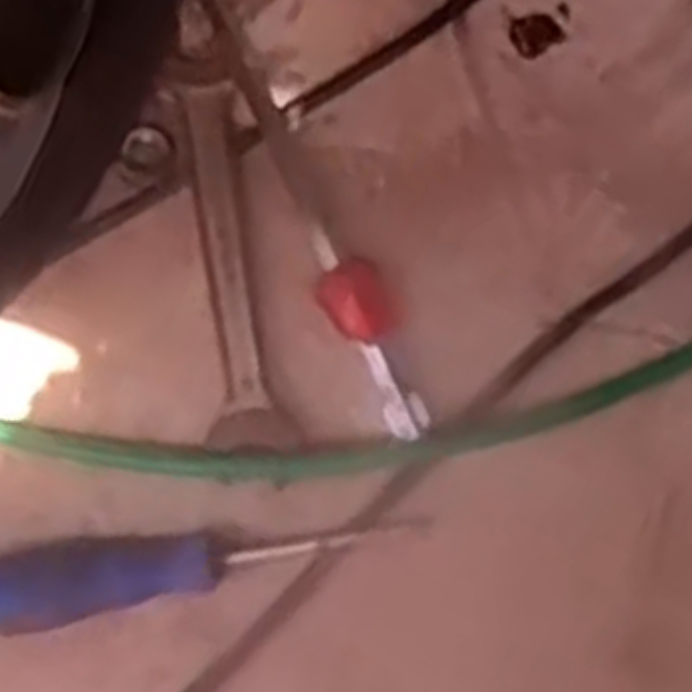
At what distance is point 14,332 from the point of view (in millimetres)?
599

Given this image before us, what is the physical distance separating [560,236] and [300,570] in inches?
6.60

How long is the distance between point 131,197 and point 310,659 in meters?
0.197

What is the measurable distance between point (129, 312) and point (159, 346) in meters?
0.018

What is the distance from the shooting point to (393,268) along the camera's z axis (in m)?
0.589

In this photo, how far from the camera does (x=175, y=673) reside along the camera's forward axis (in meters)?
0.579

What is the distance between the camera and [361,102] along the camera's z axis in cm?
60.3

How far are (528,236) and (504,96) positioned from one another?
59 mm

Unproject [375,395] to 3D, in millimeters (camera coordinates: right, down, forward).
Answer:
(12, 19, 582)

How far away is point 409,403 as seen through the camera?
1.890 ft

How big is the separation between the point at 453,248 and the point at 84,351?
153mm

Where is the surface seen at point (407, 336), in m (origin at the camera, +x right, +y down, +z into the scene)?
(0.024, -0.004, 0.581)

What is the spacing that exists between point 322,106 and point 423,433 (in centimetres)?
14.1

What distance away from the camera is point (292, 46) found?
606 mm

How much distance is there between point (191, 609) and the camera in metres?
0.582

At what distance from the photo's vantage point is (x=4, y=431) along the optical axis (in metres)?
0.586

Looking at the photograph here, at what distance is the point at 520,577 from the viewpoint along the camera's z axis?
584 mm

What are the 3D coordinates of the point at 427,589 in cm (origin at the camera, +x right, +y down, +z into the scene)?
(3.1, 9.4, 57.9)
